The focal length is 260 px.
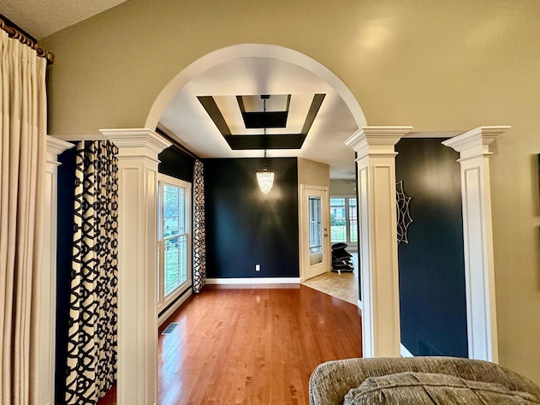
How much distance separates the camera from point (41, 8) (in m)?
1.46

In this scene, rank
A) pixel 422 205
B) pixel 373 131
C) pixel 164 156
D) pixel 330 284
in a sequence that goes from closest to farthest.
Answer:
pixel 373 131 → pixel 422 205 → pixel 164 156 → pixel 330 284

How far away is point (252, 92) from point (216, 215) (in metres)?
3.51

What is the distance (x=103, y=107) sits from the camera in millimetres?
1610

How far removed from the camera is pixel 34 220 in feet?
4.66

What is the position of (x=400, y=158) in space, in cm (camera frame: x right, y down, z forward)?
(130, -44, 256)

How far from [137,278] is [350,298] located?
13.1 feet

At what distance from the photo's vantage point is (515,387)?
916 millimetres

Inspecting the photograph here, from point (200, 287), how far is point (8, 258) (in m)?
4.06

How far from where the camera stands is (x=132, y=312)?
61.0 inches

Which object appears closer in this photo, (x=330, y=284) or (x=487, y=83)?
(x=487, y=83)

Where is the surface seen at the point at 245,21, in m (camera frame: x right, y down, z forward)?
(-0.16, -1.14, 1.62)

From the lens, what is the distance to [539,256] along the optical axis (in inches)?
60.5

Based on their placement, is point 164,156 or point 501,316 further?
point 164,156

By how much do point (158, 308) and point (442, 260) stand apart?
3460mm

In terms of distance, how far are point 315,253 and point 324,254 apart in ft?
1.30

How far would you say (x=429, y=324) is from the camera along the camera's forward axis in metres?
2.21

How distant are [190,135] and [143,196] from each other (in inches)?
104

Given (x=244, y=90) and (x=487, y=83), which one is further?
(x=244, y=90)

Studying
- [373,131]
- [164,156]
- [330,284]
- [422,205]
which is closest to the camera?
[373,131]

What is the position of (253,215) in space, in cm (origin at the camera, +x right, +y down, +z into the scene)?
(-36, 28, 565)

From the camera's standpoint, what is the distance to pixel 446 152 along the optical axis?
80.9 inches

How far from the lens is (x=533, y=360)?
58.9 inches
